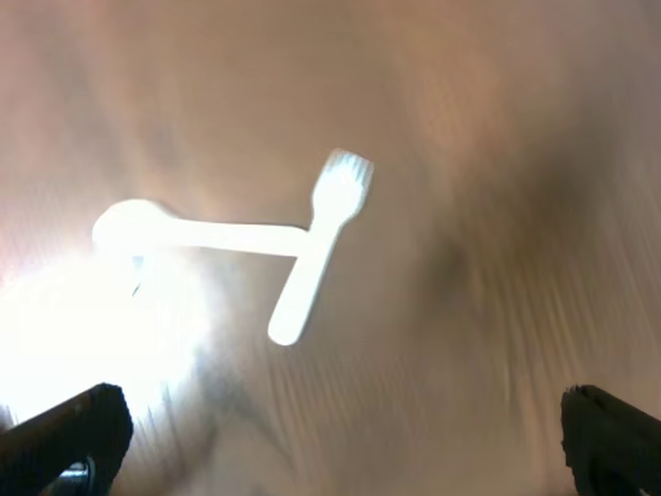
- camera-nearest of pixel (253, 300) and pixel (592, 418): Pixel (592, 418)
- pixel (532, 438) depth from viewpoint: 15.0 in
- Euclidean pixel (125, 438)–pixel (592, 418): 3.7 in
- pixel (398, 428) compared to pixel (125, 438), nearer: Pixel (125, 438)
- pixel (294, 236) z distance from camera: 14.4 in
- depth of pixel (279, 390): 14.3 in
